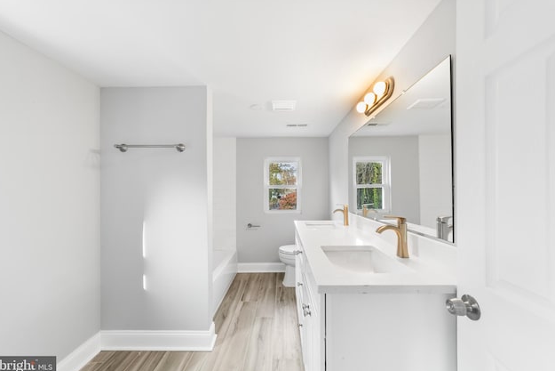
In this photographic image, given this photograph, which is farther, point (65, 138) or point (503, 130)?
point (65, 138)

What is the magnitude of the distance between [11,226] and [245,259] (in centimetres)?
313

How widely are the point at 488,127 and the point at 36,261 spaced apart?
237 centimetres

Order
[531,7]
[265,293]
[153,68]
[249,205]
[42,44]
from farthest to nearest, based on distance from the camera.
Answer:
[249,205], [265,293], [153,68], [42,44], [531,7]

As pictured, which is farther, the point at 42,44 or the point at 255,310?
the point at 255,310

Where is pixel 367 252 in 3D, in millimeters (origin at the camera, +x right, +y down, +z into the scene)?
(585, 434, 1786)

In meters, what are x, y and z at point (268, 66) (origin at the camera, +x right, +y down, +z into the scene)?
(-0.06, -0.84, 1.94)

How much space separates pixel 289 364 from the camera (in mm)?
2031

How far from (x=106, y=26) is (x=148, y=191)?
1238 millimetres

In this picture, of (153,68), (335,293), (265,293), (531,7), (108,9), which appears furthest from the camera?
(265,293)

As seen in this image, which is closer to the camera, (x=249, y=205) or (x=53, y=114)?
(x=53, y=114)

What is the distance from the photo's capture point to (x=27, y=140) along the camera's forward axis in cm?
164

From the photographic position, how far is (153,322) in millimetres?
2295

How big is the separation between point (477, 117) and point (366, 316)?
806 mm

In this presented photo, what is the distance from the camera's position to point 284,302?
3.16 meters

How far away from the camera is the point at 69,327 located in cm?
197

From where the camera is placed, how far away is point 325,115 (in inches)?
125

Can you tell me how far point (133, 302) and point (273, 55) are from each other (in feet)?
7.33

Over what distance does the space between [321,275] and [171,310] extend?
5.52 ft

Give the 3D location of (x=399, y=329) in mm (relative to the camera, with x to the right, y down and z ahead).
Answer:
(484, 572, 1089)

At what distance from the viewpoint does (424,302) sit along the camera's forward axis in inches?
42.9

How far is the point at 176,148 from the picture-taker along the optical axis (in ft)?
7.53

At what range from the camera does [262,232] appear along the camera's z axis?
14.5 ft
